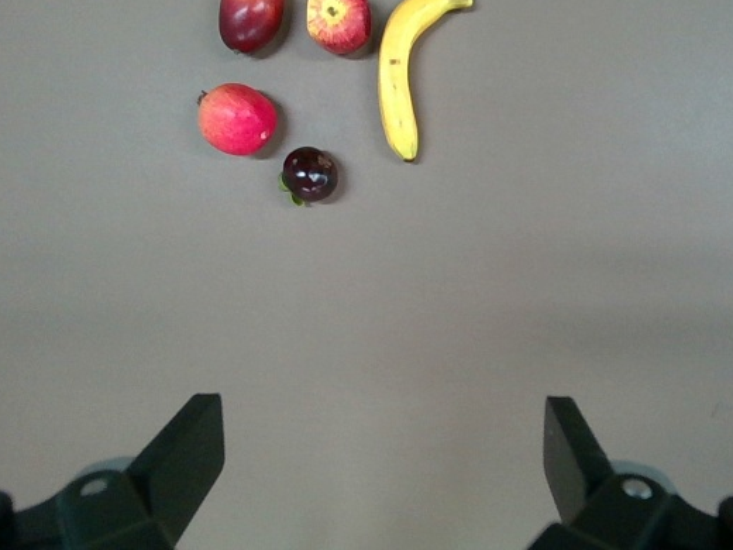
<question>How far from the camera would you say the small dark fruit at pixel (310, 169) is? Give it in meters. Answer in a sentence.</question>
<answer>From where the picture was taken, the small dark fruit at pixel (310, 169) is about 0.586 m away.</answer>
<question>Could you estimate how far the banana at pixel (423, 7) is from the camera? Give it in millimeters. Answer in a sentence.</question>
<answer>Looking through the camera, the banana at pixel (423, 7) is about 578 mm away.</answer>
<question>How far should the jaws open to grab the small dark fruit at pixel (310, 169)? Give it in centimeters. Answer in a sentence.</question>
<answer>In reality, the small dark fruit at pixel (310, 169) is 6.0 cm wide.</answer>
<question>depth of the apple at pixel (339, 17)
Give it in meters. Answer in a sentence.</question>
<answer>From the viewpoint of this photo, the apple at pixel (339, 17) is 0.556 m away.</answer>
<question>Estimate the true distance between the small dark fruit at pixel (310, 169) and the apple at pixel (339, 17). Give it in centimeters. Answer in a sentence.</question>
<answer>The Euclidean distance from the small dark fruit at pixel (310, 169) to the apple at pixel (339, 17) measures 16.0 cm.</answer>
